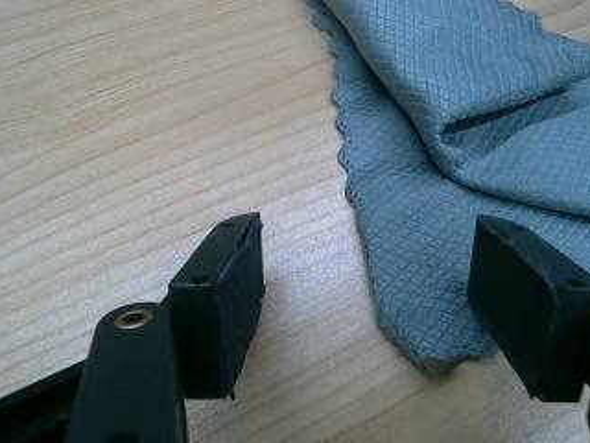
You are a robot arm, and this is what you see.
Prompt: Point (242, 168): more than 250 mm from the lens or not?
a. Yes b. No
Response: b

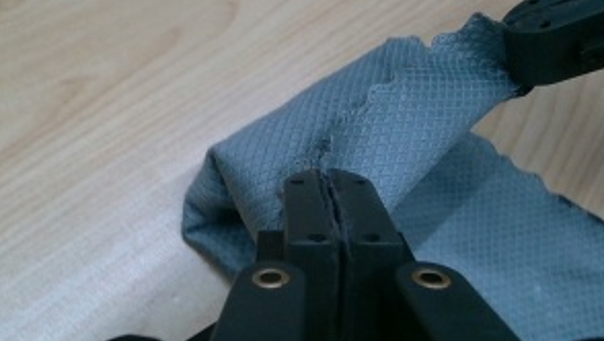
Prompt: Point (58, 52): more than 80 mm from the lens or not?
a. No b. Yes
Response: b

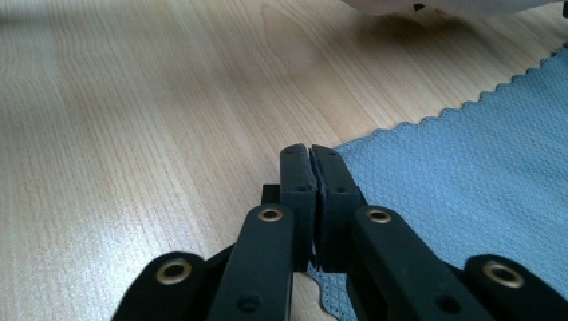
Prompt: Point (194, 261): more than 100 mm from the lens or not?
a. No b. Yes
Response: a

